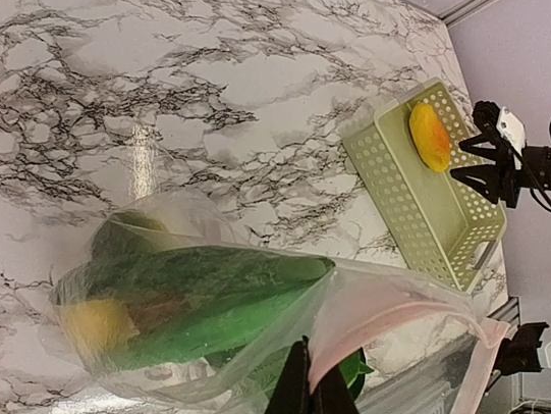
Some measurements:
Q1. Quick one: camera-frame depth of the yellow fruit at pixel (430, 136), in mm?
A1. 536 mm.

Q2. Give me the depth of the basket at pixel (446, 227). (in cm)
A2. The basket at pixel (446, 227) sits about 56.8 cm away.

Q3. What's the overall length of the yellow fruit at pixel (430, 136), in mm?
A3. 122 mm, roughly.

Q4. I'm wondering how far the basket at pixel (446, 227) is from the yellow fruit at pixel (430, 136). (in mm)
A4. About 165 mm.

